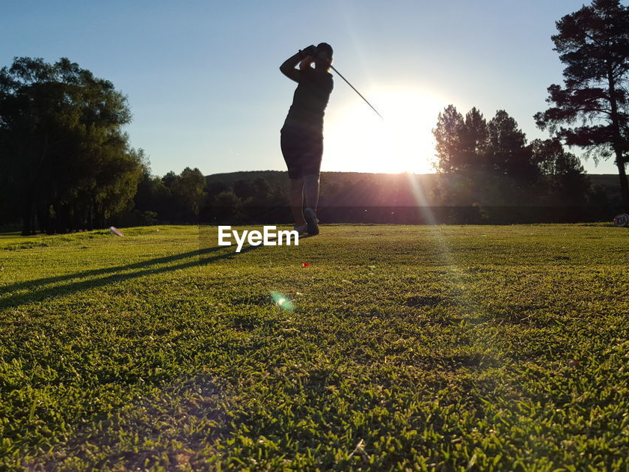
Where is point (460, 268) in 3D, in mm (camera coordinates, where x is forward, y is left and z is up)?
(4545, -1407, -310)

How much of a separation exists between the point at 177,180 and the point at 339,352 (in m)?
74.5

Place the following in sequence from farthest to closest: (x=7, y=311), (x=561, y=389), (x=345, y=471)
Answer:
(x=7, y=311) > (x=561, y=389) > (x=345, y=471)

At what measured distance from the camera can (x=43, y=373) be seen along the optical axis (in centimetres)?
189

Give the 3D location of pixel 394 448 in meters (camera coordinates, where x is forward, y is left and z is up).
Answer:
(1.25, -0.21, -0.56)

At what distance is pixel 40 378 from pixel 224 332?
0.78 metres

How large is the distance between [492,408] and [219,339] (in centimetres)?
127

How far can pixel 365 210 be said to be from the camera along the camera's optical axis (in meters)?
40.6

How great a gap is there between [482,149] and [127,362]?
177 ft

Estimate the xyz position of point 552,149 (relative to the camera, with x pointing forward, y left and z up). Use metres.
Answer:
(32.41, -16.53, 6.02)

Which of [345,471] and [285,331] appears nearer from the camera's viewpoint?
[345,471]

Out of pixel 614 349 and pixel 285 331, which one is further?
pixel 285 331

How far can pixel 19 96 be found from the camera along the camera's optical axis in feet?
115

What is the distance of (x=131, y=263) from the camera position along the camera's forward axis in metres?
5.65

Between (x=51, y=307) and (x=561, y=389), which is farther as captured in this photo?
(x=51, y=307)

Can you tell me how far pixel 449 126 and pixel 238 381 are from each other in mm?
54919

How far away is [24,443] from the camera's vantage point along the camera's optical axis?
1.39 meters

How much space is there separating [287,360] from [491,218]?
3717 cm

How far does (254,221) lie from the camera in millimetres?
56732

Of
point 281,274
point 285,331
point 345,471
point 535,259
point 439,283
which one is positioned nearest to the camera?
point 345,471

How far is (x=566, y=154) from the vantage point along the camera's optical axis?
45754 mm

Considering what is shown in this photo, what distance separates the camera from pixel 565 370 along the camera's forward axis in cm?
169

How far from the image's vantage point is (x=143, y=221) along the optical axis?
59.1 meters
